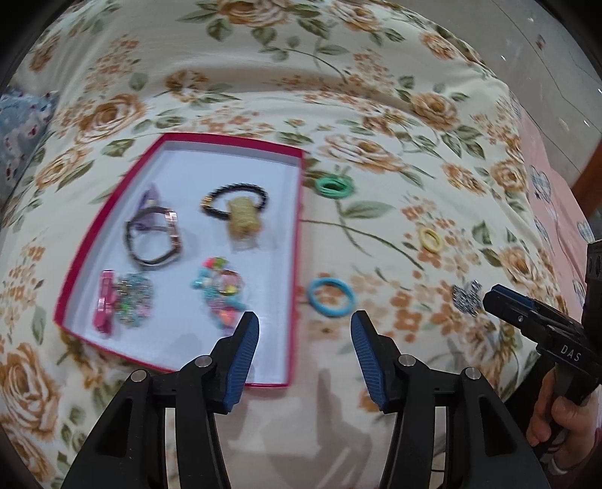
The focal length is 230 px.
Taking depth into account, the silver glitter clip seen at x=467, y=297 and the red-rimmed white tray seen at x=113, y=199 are 42.7 cm apart.
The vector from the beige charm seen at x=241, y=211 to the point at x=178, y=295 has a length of 9.6 cm.
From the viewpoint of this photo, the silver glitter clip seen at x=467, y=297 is 23.1 cm away.
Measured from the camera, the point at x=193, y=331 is 16.4 cm away.
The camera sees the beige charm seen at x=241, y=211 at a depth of 20.7 cm.
